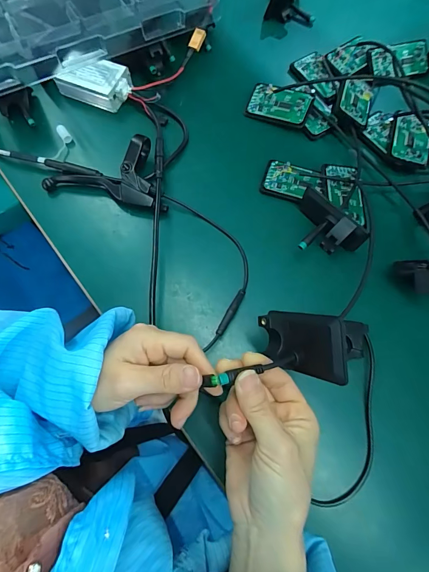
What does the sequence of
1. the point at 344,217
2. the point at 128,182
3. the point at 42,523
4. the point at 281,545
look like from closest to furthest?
the point at 42,523 < the point at 281,545 < the point at 344,217 < the point at 128,182

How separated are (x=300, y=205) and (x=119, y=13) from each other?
0.32m

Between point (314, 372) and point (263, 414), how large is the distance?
0.179ft

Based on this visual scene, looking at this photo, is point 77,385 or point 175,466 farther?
point 175,466

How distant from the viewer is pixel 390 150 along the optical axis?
0.40m

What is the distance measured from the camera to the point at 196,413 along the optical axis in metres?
0.34

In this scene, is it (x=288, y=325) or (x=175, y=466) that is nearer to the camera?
(x=288, y=325)

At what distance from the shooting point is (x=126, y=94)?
1.402 ft

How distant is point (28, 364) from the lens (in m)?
0.24

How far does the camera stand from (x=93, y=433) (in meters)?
0.23

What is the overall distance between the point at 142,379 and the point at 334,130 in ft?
1.27

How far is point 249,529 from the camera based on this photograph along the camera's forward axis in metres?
0.23

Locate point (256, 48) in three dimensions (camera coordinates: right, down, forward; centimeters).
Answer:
(6.2, -35.4, 48.1)

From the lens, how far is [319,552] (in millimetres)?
246

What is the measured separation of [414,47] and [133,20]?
372 millimetres

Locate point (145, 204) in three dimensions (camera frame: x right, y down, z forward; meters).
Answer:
(-0.081, -0.095, 0.379)

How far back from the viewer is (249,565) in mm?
224

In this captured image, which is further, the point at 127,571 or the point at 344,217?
the point at 344,217

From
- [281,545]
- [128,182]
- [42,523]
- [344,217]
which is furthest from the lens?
[128,182]

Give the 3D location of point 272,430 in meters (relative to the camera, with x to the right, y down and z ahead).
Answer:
(0.038, 0.095, 0.227)

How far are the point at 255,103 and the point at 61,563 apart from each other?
1.572 feet

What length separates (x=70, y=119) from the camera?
1.460ft

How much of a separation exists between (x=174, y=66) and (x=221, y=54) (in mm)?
75
